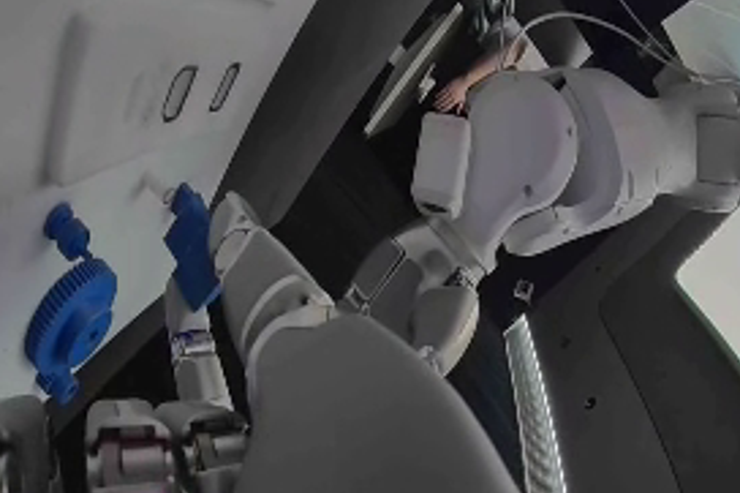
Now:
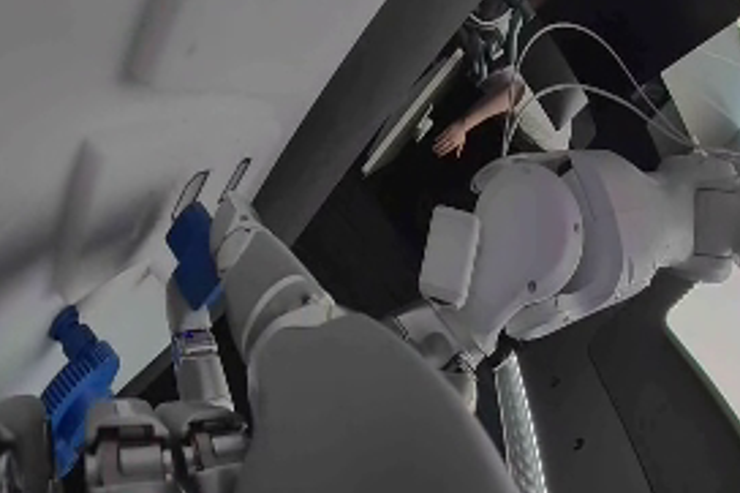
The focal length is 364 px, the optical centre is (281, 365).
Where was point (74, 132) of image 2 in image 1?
[66, 1]
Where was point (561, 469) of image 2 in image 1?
[574, 430]
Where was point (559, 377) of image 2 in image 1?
[569, 337]
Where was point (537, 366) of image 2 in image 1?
[547, 326]
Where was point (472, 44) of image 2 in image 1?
out of view
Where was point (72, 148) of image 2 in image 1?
[63, 20]
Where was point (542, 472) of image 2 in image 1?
[554, 429]
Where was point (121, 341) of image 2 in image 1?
[119, 267]
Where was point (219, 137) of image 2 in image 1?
[206, 34]
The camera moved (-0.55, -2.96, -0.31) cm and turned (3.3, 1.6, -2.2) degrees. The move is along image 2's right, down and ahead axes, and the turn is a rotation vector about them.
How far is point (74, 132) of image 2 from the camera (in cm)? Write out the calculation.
Match in image 1: (66, 1)
Lens distortion: too large to triangulate
Estimated depth ≈ 7.4 cm
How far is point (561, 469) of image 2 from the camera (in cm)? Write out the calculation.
Match in image 1: (574, 430)
Lens distortion: too large to triangulate
Estimated depth ≈ 178.2 cm
